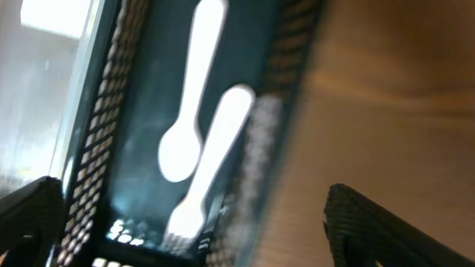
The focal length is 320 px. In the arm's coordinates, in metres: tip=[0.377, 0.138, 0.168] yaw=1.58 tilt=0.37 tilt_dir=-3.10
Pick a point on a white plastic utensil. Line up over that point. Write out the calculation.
White plastic utensil: at (180, 142)
Spot straight below the gripper: (196, 118)
Gap right in the picture ≈ -0.013 m
Gap up in the picture ≈ -0.021 m
Picture right, in the arm's axes = (cos(yaw), sin(yaw)) = (cos(1.58), sin(1.58)) = (-0.009, 1.000)
Picture up, in the arm's axes = (-sin(yaw), cos(yaw)) = (-1.000, -0.009)
Move = gap right × picture right + gap up × picture up = -0.013 × (-0.009, 1.000) + (-0.021) × (-1.000, -0.009) = (0.021, -0.013) m
Goal = tip + move = (0.377, 0.138) + (0.021, -0.013) = (0.398, 0.125) m
Distance to move = √(0.021² + (-0.013)²) = 0.025 m
Already lined up (within 0.02 m)? 0.025 ≥ 0.02, so no
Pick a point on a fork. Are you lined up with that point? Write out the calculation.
Fork: at (187, 219)
Spot straight below the gripper: (196, 118)
Gap right in the picture ≈ -0.007 m
Gap up in the picture ≈ -0.088 m
Picture right, in the arm's axes = (cos(yaw), sin(yaw)) = (cos(1.58), sin(1.58)) = (-0.009, 1.000)
Picture up, in the arm's axes = (-sin(yaw), cos(yaw)) = (-1.000, -0.009)
Move = gap right × picture right + gap up × picture up = -0.007 × (-0.009, 1.000) + (-0.088) × (-1.000, -0.009) = (0.088, -0.006) m
Goal = tip + move = (0.377, 0.138) + (0.088, -0.006) = (0.465, 0.132) m
Distance to move = √(0.088² + (-0.006)²) = 0.088 m
Lined up (within 0.02 m)? 0.088 ≥ 0.02, so no
